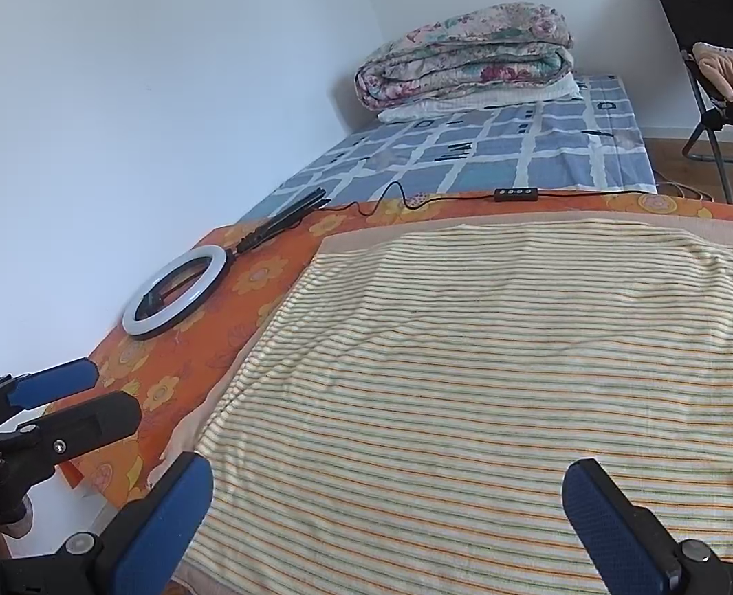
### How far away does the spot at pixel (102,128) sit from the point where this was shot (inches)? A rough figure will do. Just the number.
30

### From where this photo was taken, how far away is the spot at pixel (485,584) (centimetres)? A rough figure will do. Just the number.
21

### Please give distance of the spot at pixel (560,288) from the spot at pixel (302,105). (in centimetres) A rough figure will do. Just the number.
120

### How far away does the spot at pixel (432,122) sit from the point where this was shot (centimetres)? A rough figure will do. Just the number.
129

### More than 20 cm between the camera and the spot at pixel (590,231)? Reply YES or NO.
YES

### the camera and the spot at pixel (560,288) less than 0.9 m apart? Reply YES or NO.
YES

